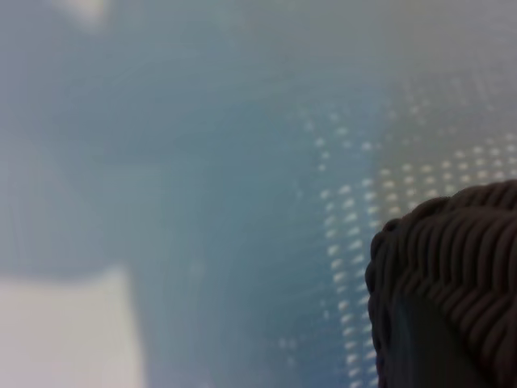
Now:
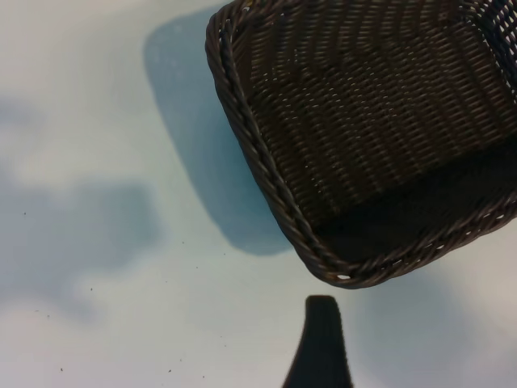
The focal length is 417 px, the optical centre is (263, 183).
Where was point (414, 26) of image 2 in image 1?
out of view
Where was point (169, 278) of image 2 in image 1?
out of view
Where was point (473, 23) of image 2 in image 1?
out of view
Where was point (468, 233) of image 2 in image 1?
out of view
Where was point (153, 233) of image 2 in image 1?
out of view
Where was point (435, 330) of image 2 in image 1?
out of view
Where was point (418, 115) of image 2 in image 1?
out of view
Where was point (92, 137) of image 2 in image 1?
out of view
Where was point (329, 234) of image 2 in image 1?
out of view
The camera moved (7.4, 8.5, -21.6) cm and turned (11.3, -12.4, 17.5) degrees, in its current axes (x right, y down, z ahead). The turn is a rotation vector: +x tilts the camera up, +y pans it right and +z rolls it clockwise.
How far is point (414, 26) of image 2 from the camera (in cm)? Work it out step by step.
Same point in image 1: out of view, so can't triangulate
Estimated depth ~ 40.1 cm
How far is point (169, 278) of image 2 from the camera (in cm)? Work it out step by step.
Same point in image 1: out of view, so can't triangulate
Estimated depth ~ 32.0 cm
